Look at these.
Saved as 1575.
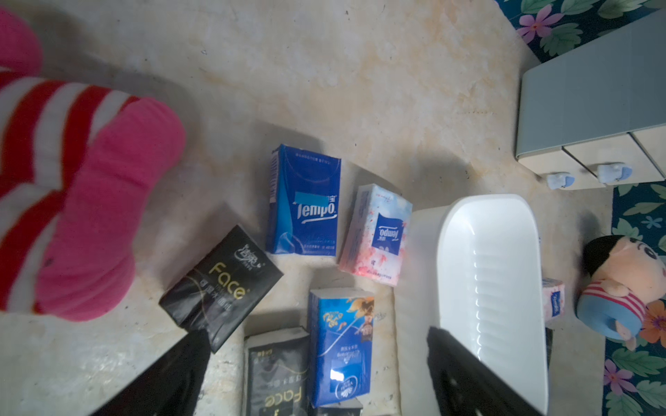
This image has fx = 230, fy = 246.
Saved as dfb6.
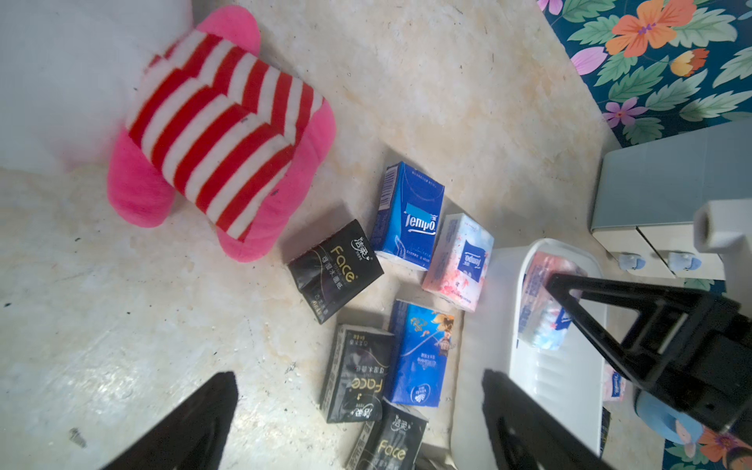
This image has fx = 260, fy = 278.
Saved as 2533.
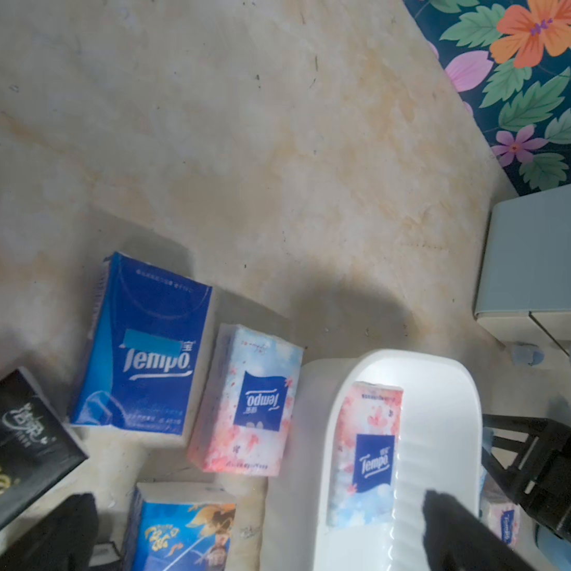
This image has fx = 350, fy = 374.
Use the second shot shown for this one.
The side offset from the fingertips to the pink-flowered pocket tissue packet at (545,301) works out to 6.4in right.
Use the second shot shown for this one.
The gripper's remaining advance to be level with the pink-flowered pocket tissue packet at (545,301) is 4.8in.
